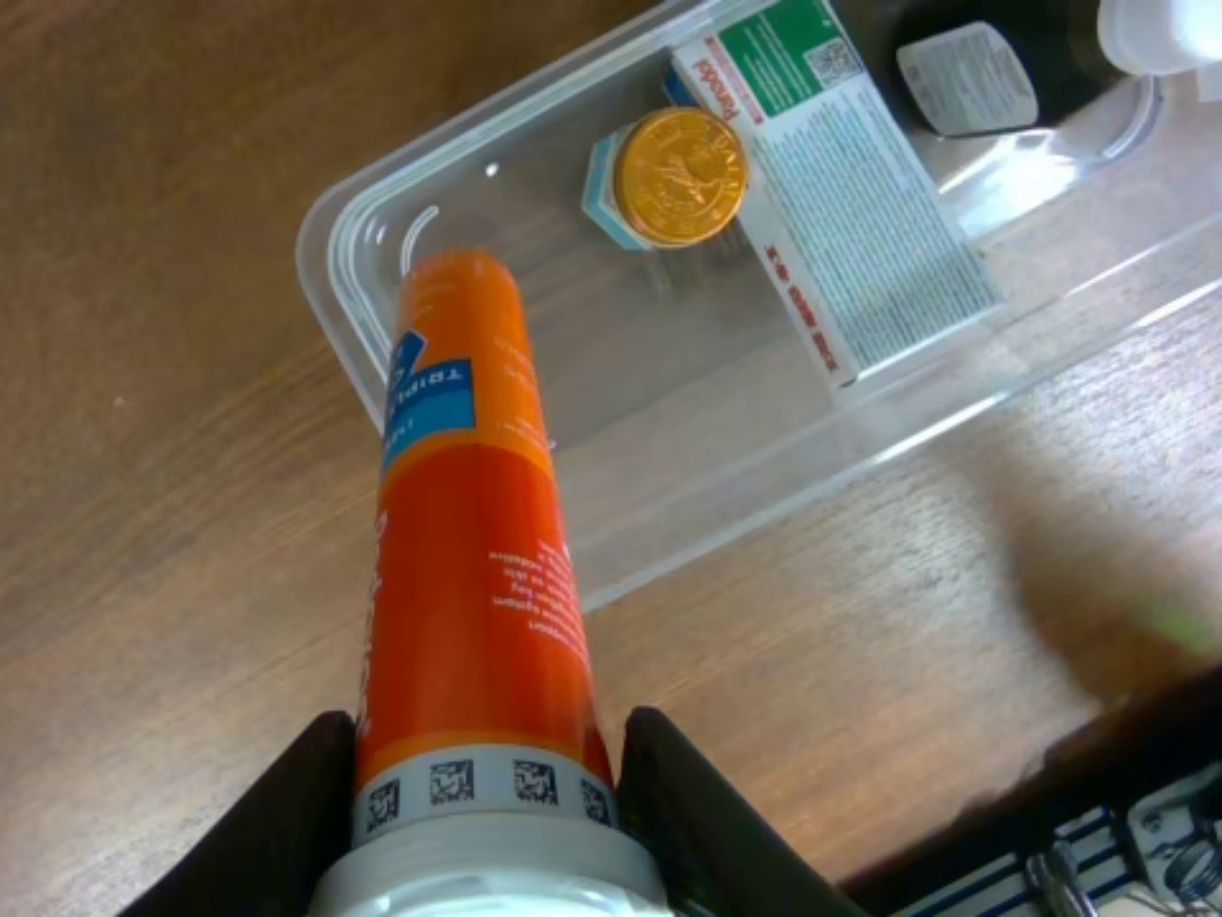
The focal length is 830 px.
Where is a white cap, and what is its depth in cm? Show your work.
Location: (472, 864)
Opposite edges: (334, 864), (653, 864)
Span in the image = 653 − 334 = 319 px
Physical span ≈ 2.8 cm
Distance = focal length × physical span ÷ span in the image = 830 × 2.8 ÷ 319 = 7.3 cm
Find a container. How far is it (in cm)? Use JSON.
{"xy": [1126, 207], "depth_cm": 31.7}
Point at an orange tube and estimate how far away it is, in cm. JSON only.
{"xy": [477, 742], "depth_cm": 7.9}
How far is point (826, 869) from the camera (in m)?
0.397
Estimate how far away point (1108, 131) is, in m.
0.308
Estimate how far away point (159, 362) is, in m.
0.302
